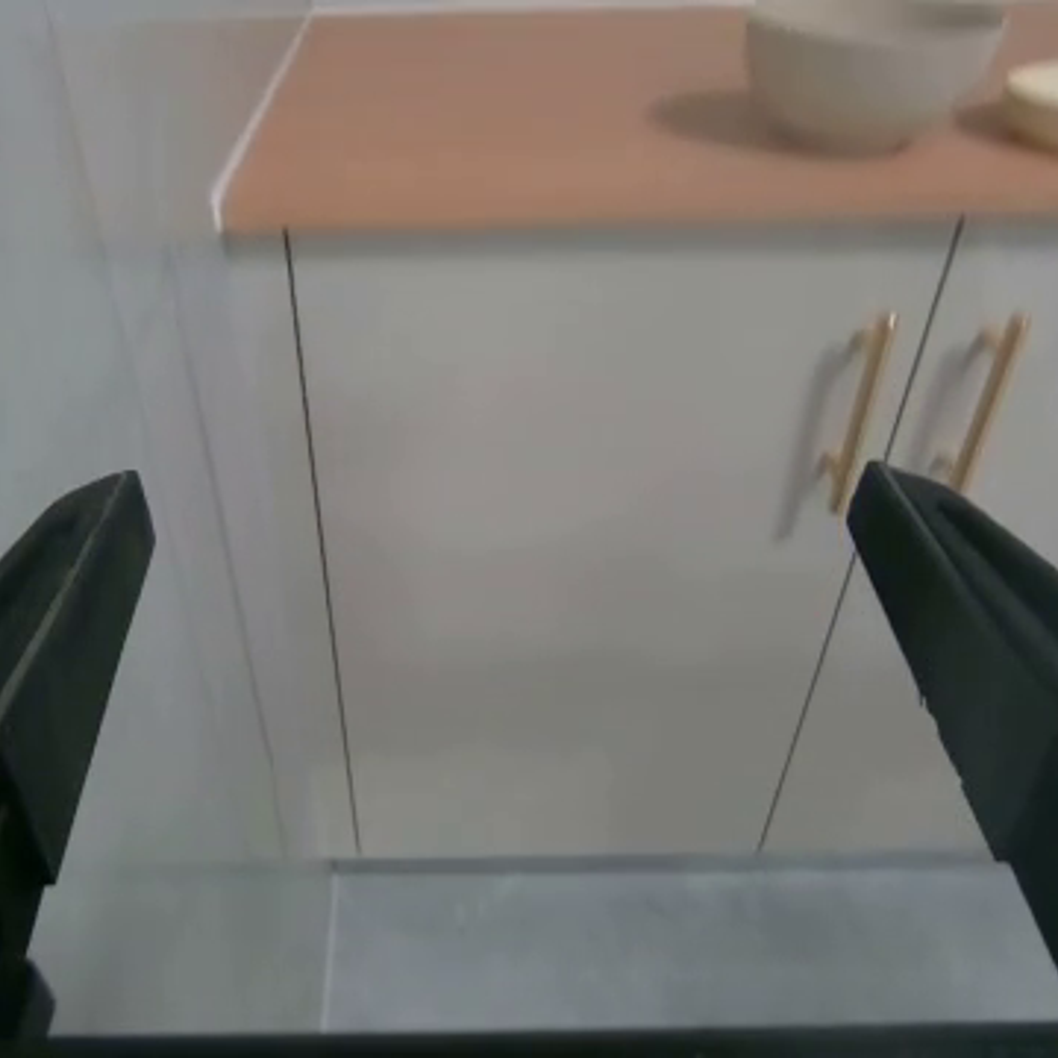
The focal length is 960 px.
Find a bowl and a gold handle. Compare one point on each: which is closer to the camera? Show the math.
Bowl: pixel (865, 69), depth ~ 49.8 cm
Gold handle: pixel (871, 342), depth ~ 56.9 cm
Comparison: 49.8 < 56.9
Closer to the camera: bowl
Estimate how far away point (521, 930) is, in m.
0.972
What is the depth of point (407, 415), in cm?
59.6
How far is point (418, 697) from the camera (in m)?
0.766
